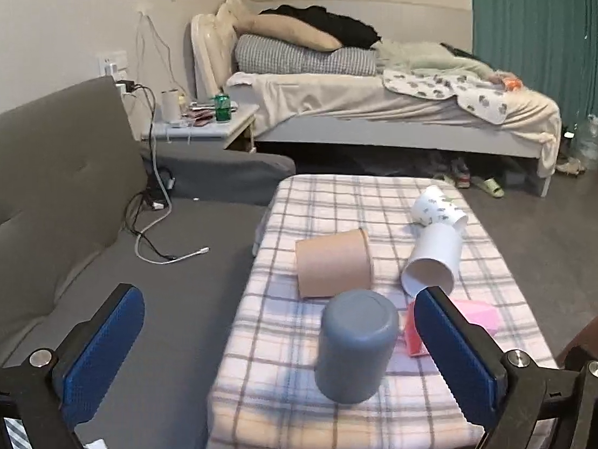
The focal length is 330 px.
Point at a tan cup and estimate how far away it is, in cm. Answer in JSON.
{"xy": [334, 270], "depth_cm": 37.5}
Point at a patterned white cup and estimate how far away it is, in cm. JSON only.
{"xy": [439, 205], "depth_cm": 50.0}
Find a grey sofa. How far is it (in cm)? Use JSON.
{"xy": [21, 235], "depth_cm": 58.1}
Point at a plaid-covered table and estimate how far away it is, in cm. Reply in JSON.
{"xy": [344, 423], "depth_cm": 25.2}
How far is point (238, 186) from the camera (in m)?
1.061
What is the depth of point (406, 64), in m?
1.963
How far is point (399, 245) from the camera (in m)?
0.503
